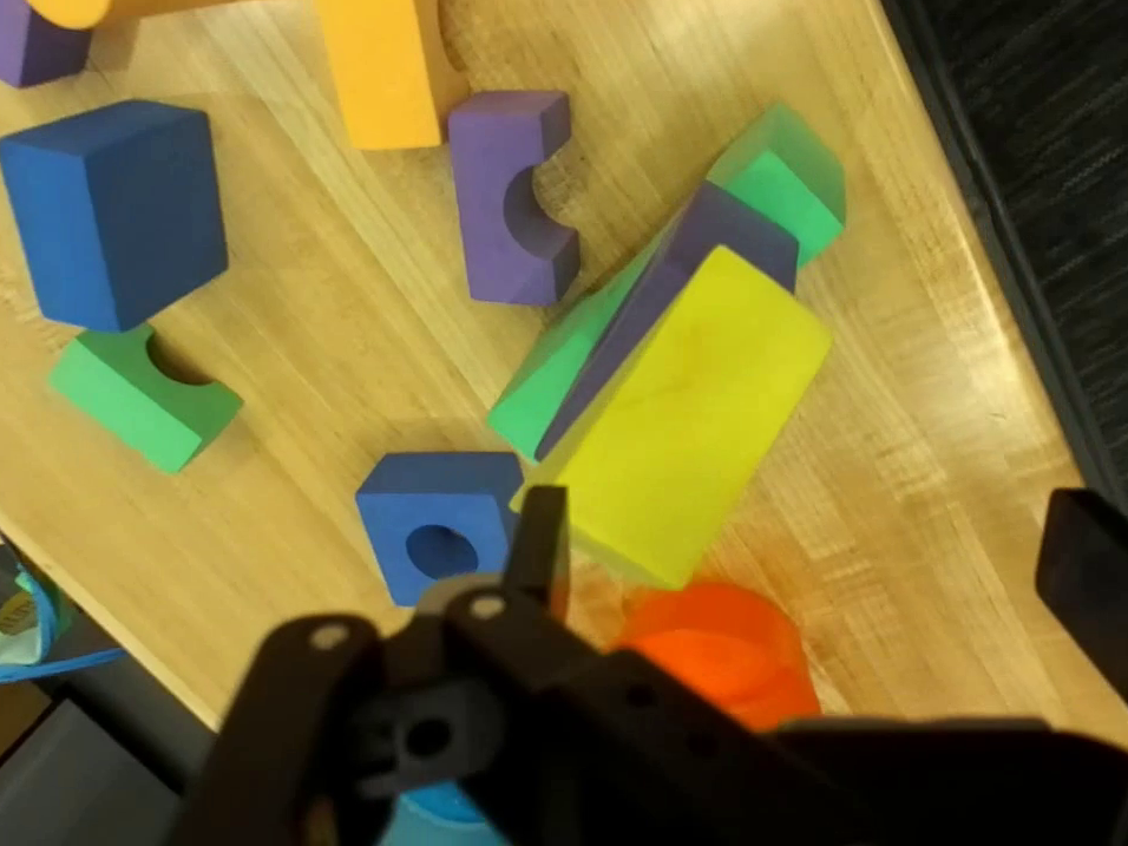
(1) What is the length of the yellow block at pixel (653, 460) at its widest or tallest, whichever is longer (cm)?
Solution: 7.6 cm
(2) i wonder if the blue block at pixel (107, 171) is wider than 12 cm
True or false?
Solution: false
